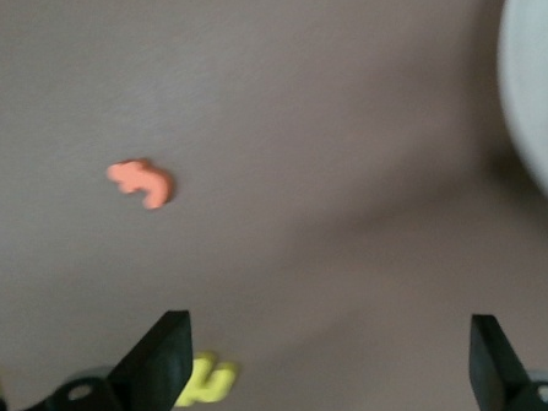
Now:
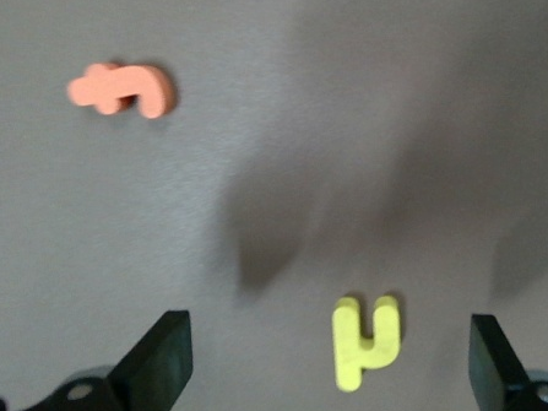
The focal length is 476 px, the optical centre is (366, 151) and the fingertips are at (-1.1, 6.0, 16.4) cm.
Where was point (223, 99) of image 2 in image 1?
[207, 193]
